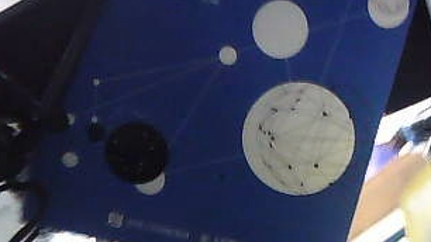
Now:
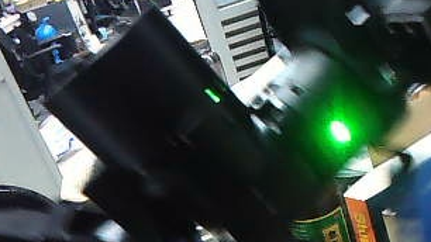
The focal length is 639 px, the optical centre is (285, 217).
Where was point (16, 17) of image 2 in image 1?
hidden
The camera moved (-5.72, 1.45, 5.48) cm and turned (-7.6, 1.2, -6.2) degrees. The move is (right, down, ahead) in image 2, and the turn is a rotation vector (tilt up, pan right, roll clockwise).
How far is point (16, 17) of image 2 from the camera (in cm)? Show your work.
Same point in image 1: hidden, so can't triangulate
Depth by eye: about 487.0 cm
